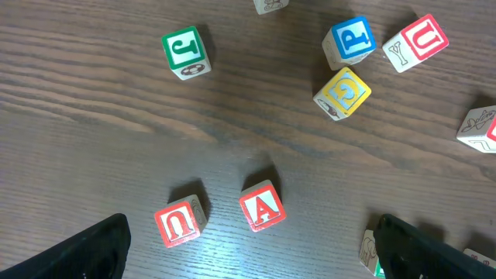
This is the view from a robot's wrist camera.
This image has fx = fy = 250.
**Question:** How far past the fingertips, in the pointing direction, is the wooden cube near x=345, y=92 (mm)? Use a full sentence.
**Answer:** Looking down the gripper's axis, the fingertips are behind the wooden cube near x=345, y=92 by 126 millimetres.

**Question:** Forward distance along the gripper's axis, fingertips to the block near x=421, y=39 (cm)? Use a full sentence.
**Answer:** Measured along the approach axis, the fingertips are short of the block near x=421, y=39 by 14.5 centimetres.

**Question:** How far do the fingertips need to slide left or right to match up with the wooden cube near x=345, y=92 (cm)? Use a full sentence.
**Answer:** The TCP must translate sideways to align with the wooden cube near x=345, y=92, by 7.6 centimetres to the right.

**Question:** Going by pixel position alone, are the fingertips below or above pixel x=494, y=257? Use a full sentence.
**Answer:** In the camera image, the fingertips are above pixel x=494, y=257.

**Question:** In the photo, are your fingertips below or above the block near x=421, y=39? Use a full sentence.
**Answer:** The fingertips appear below the block near x=421, y=39 in the photo.

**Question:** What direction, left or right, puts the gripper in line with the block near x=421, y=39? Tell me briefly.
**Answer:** The block near x=421, y=39 is positioned to the gripper's right.

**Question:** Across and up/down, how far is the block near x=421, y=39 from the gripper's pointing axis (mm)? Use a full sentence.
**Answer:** It's 138 millimetres to the right and 56 millimetres up in the gripper's frame.

